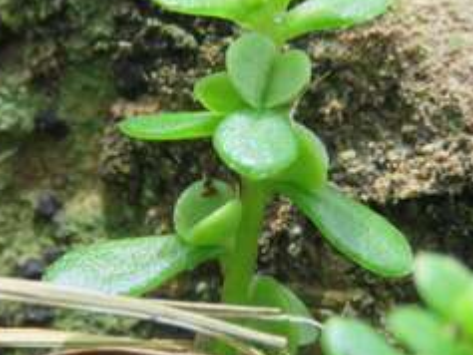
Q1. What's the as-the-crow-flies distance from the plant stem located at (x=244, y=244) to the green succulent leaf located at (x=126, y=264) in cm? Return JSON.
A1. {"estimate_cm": 1.0}

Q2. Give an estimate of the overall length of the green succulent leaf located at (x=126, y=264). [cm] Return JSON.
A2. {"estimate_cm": 1.5}

